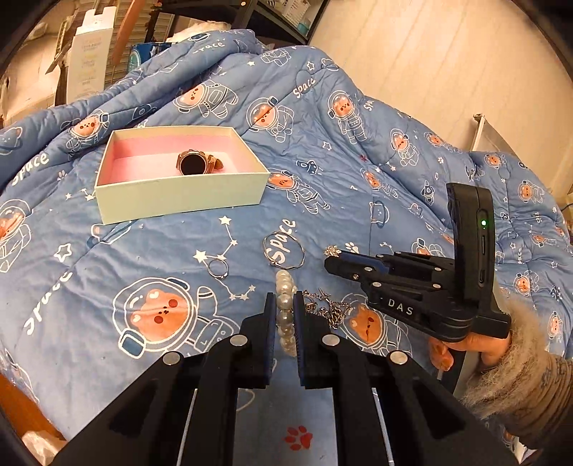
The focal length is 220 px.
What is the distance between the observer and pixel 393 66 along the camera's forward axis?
0.883 metres

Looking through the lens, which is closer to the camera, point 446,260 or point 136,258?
point 136,258

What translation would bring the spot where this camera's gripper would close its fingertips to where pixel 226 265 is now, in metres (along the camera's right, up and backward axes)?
(-0.055, 0.012, -0.070)

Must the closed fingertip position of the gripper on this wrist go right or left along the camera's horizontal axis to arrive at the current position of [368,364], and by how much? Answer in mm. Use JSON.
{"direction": "right", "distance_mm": 28}

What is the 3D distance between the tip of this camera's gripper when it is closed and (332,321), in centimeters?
9.3

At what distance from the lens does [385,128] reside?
478 mm

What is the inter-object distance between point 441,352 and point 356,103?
542 millimetres

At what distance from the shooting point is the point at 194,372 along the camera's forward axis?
0.199ft

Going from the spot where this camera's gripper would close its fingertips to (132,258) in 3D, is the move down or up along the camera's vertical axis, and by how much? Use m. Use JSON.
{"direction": "up", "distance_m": 0.020}

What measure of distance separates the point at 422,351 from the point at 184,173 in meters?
0.380

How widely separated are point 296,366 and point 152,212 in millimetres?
204

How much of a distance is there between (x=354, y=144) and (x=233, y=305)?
47.4 centimetres

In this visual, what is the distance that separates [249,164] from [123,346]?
260 millimetres

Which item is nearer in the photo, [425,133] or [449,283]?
[449,283]

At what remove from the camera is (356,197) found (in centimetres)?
38.9

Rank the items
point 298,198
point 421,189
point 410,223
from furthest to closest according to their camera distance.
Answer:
point 421,189 > point 410,223 > point 298,198

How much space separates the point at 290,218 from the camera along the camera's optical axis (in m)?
0.285

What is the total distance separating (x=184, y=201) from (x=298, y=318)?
7.26 inches

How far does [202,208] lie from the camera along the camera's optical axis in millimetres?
236

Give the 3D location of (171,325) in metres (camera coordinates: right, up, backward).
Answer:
(-0.086, -0.063, -0.140)

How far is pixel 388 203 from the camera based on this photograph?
39.2cm

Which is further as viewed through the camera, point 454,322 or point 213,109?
point 213,109

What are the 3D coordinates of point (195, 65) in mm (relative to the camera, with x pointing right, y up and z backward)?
(-174, 338, -293)

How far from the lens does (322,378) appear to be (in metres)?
0.061

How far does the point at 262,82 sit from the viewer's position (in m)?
0.338

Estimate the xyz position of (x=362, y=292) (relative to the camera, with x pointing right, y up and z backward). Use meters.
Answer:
(0.091, -0.061, -0.246)

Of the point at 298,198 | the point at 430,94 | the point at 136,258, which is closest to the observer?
the point at 136,258
